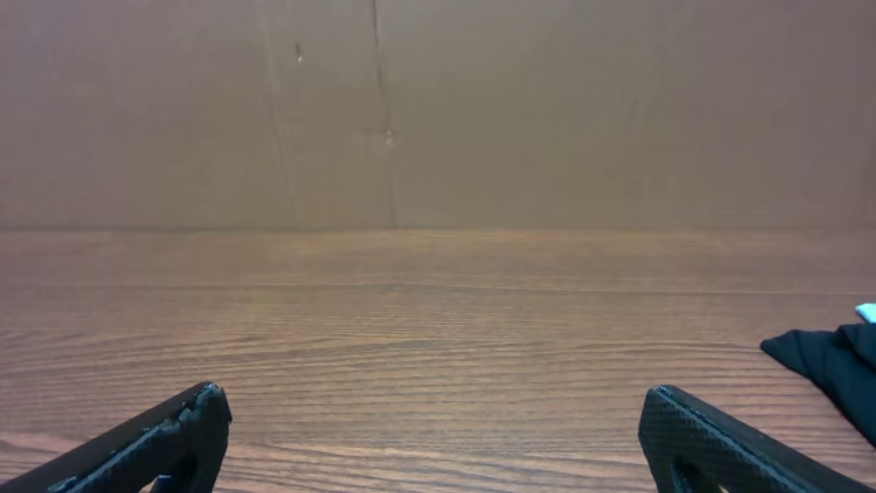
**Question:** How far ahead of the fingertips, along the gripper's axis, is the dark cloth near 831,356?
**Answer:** 0.202 meters.

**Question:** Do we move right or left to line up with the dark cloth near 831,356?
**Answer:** Right.

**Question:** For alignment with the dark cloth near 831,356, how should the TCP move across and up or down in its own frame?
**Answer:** 0.303 meters to the right, then 0.147 meters down.

